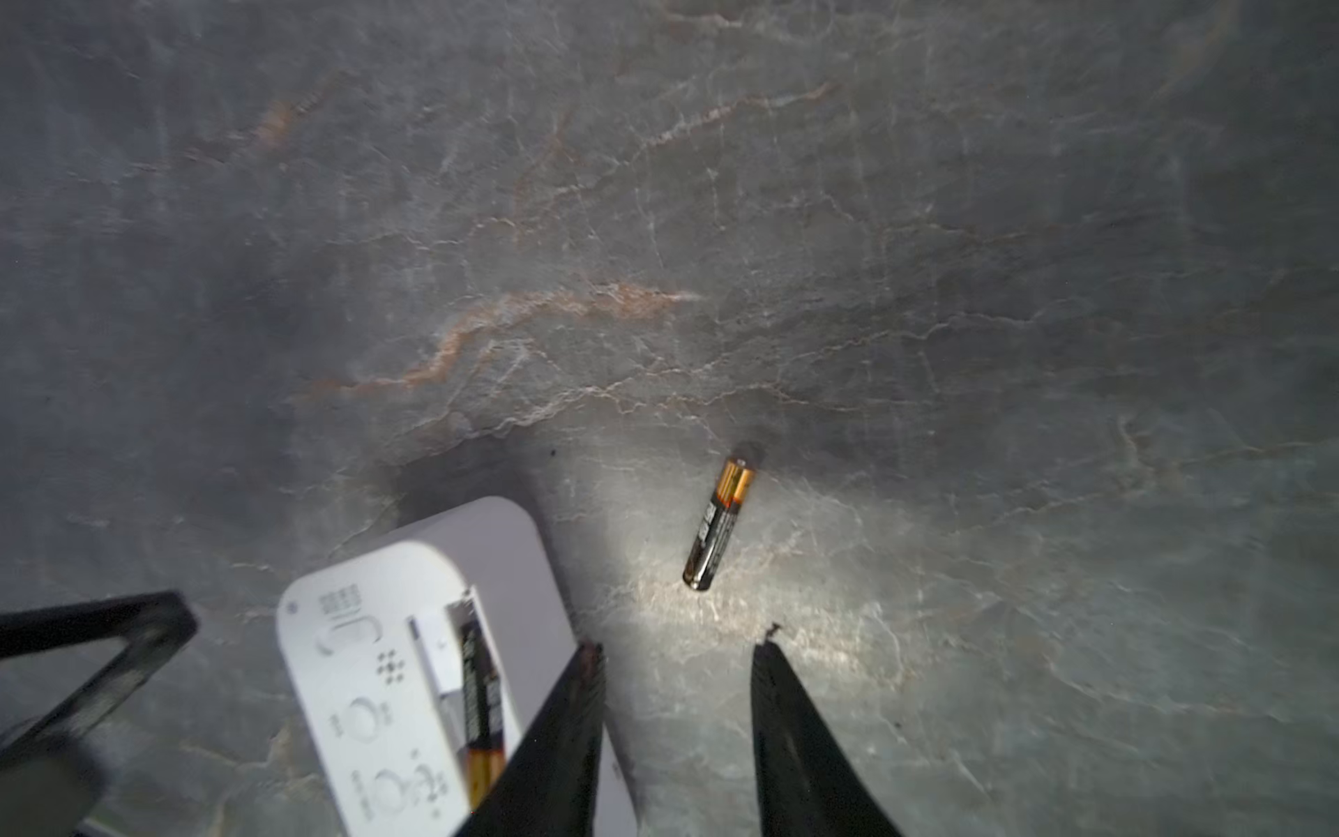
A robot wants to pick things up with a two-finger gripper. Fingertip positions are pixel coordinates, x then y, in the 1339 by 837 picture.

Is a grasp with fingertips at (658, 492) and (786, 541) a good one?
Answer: Yes

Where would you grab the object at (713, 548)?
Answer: [[674, 500], [764, 541]]

